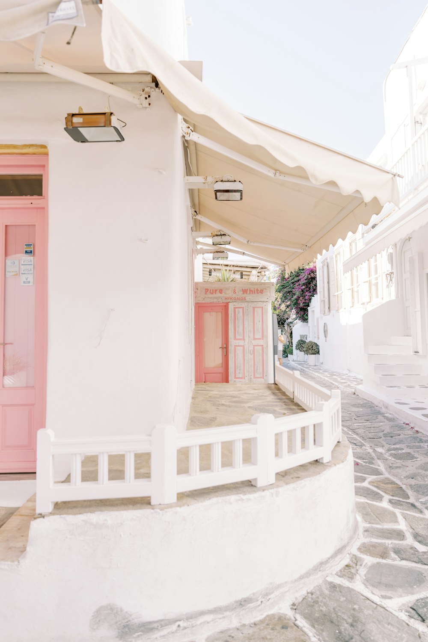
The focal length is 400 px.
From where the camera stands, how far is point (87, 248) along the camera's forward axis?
3.61 meters

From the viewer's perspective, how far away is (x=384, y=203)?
13.0ft

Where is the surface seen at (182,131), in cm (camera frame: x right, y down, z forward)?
(-31, -189, 395)

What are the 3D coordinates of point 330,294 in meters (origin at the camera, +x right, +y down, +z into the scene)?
(6.22, -1.43, 21.09)

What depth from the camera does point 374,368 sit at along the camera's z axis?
35.7 feet

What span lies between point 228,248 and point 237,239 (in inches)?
65.3

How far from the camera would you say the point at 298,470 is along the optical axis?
3064mm

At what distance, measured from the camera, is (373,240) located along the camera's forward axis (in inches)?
398

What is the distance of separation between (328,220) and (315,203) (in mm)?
584

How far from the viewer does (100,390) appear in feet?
11.6

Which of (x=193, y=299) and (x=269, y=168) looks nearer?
(x=269, y=168)

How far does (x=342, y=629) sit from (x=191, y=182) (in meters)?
4.52

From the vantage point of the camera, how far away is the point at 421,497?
4.55m

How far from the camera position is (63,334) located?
140 inches

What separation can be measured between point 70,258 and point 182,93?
174 centimetres

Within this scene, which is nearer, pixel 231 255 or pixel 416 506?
pixel 416 506

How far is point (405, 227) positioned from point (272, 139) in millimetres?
6112

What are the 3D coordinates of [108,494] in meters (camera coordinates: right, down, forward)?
(-0.64, 1.04, 2.38)

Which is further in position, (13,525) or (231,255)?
(231,255)

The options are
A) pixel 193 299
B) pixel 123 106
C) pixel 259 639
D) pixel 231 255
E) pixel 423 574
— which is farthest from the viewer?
pixel 231 255

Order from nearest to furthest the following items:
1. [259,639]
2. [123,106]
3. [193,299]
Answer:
1. [259,639]
2. [123,106]
3. [193,299]

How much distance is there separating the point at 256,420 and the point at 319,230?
4191mm

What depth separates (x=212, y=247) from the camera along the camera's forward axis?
35.5ft
